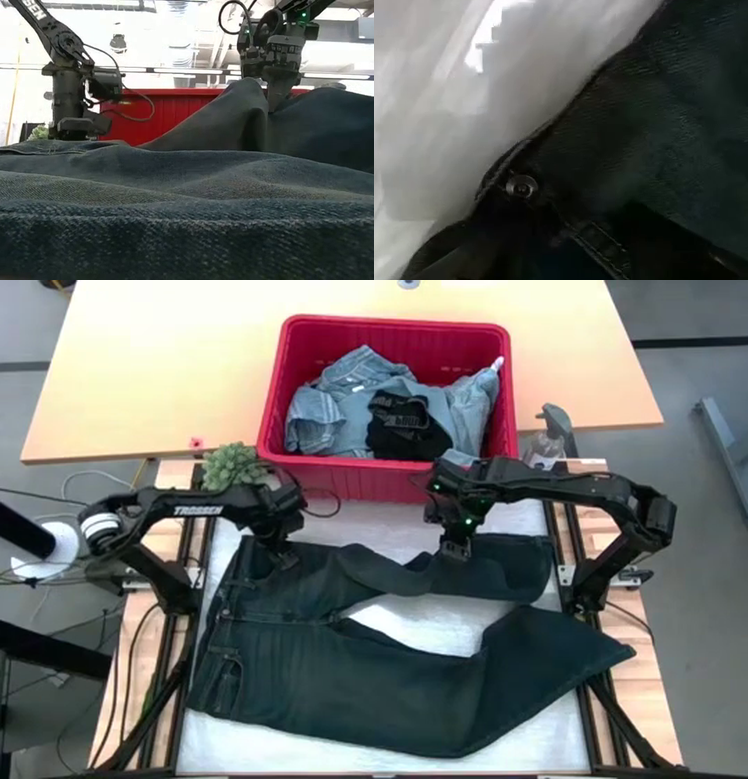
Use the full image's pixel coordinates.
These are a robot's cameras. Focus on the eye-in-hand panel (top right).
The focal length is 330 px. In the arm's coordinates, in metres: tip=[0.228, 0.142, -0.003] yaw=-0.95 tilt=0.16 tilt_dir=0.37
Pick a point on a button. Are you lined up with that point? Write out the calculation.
Button: pixel (520, 188)
Spot straight below the gripper: (575, 219)
Gap right in the picture ≈ -0.018 m
Gap up in the picture ≈ 0.011 m
Picture right, in the arm's axes = (cos(yaw), sin(yaw)) = (cos(-0.95), sin(-0.95)) = (0.582, -0.813)
Picture up, in the arm's axes = (-sin(yaw), cos(yaw)) = (0.813, 0.582)
Move = gap right × picture right + gap up × picture up = -0.018 × (0.582, -0.813) + 0.011 × (0.813, 0.582) = (-0.002, 0.021) m
Target = tip + move = (0.228, 0.142) + (-0.002, 0.021) = (0.226, 0.163) m
Distance to move = √((-0.002)² + 0.021²) = 0.021 m
Lined up (within 0.02 m)? 0.021 ≥ 0.02, so no
